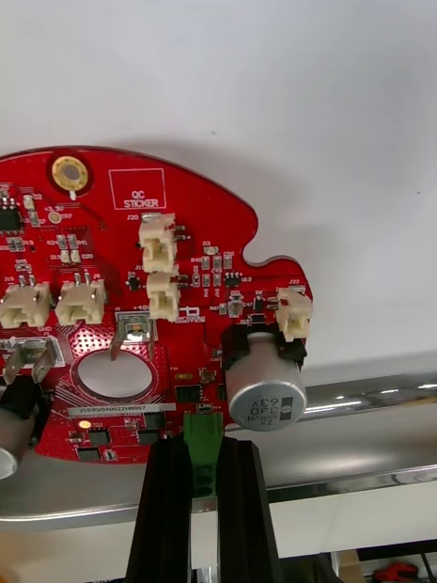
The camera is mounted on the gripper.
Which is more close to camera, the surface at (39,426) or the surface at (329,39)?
the surface at (329,39)
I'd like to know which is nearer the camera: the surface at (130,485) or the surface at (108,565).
the surface at (130,485)
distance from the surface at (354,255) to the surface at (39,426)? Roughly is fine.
10cm
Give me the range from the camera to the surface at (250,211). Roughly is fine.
8cm
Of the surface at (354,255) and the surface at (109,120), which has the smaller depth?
the surface at (109,120)
